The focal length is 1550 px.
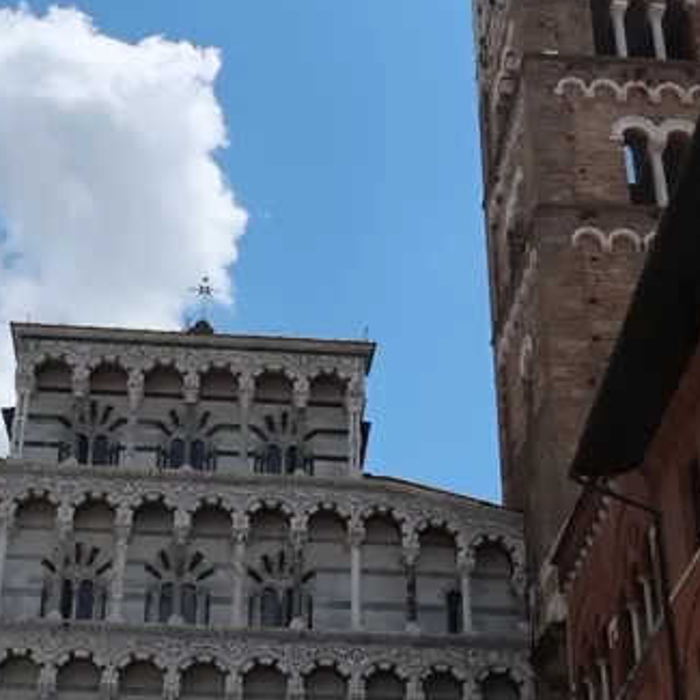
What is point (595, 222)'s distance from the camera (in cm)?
3074

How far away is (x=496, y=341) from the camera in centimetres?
3446

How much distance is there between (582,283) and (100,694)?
11.8 metres

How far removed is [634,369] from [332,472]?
12.5 metres

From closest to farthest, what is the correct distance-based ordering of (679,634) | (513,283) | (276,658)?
(679,634) < (276,658) < (513,283)

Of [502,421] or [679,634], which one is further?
[502,421]

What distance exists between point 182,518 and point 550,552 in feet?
22.4

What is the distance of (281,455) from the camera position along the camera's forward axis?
30.3m

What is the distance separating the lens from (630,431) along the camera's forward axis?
19730mm

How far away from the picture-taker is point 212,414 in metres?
30.6

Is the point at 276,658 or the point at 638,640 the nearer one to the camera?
the point at 638,640

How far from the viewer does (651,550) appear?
20.3 m

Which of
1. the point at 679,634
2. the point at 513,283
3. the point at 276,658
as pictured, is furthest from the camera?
the point at 513,283

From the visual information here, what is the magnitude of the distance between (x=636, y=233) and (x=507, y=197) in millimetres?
4404

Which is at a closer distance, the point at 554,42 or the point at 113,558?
the point at 113,558

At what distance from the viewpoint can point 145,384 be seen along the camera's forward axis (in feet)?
100

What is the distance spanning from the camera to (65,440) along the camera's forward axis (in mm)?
29938

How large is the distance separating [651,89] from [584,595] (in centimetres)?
1306

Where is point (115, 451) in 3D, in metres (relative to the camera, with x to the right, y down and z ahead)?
(-4.55, 1.96, 29.98)

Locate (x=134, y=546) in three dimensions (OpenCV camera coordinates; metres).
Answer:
(-3.99, 3.63, 28.73)

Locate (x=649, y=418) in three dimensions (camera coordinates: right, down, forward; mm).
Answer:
(3728, 856, 19401)

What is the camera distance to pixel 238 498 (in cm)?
2914

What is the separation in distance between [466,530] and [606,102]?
32.4 ft
